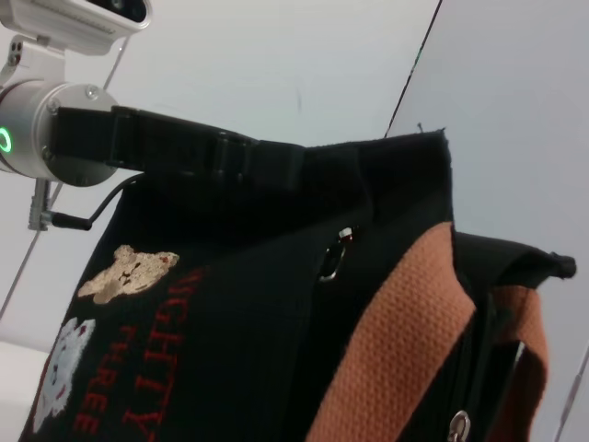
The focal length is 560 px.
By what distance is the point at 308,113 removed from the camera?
2.400 feet

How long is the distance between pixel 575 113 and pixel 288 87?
1.092ft

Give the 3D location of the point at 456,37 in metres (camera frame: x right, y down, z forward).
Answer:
(0.213, -0.254, 0.770)

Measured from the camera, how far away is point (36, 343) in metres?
0.609

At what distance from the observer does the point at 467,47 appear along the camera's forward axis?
74.9 cm

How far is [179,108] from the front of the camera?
64.2cm

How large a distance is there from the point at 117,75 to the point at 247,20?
170mm

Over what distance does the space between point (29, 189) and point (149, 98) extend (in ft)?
0.518

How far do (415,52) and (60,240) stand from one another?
537 millimetres

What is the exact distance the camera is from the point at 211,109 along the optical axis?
66.2 cm

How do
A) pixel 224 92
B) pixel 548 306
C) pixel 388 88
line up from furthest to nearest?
pixel 388 88, pixel 224 92, pixel 548 306

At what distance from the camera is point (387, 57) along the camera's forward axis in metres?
0.782

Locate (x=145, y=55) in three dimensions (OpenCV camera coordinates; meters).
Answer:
(-0.169, -0.182, 0.613)

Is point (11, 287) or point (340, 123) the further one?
point (340, 123)

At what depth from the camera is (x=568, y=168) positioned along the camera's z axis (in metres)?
0.583

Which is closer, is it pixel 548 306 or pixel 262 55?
pixel 548 306

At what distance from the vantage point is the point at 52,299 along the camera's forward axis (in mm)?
609

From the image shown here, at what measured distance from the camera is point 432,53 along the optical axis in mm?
795

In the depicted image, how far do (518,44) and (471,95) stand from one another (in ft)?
0.257

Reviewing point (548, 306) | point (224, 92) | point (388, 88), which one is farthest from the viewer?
point (388, 88)

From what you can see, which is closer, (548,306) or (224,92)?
(548,306)

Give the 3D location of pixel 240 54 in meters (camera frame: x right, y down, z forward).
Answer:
(-0.072, -0.201, 0.670)

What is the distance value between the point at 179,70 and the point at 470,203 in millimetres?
368
